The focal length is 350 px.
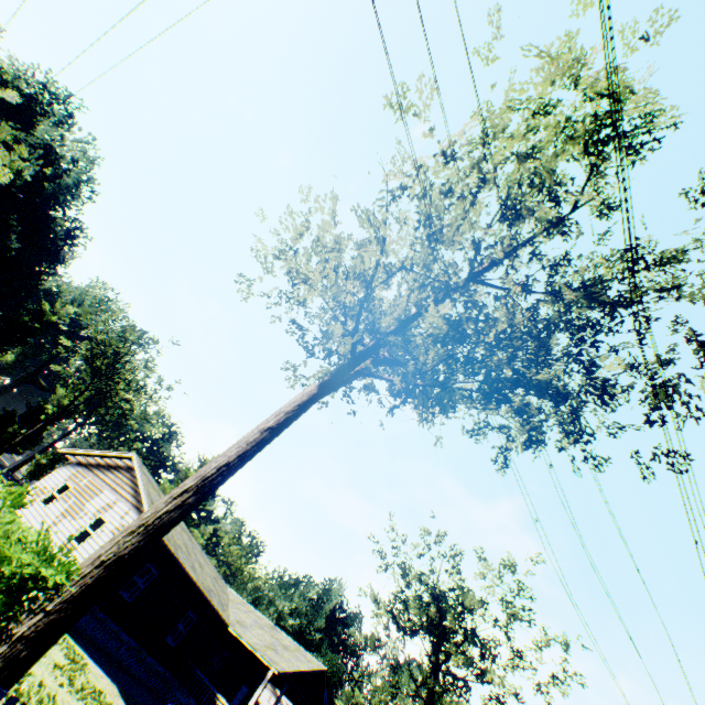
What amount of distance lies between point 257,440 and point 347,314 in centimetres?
463

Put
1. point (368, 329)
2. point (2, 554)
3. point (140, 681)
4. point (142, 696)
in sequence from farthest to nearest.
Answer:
point (140, 681), point (142, 696), point (368, 329), point (2, 554)

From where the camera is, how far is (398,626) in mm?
34750

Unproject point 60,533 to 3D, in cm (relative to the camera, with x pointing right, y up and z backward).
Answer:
(-1513, -937, -1823)

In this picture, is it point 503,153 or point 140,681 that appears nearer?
point 503,153

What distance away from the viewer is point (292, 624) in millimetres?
59250

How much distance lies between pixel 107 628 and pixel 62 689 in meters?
8.91

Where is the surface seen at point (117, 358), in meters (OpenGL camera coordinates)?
(-33.32, -0.86, -49.94)

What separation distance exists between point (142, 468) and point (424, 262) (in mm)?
20902

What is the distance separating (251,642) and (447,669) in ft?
76.7

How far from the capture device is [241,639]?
68.7 ft

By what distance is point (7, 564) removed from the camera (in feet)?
12.6

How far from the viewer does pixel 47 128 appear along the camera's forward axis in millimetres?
56094

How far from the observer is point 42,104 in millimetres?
53844

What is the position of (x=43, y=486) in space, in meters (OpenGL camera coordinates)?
(-19.02, -8.24, -21.70)

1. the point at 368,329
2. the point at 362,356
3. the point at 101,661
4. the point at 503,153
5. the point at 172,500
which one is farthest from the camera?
the point at 101,661

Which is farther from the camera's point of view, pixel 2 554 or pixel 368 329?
pixel 368 329

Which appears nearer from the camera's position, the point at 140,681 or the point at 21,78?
the point at 140,681

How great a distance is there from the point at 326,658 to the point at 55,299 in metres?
88.9

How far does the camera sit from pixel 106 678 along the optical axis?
14445 mm

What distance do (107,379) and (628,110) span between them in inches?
2154

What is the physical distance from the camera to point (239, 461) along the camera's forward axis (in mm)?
7992

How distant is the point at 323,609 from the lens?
214 ft
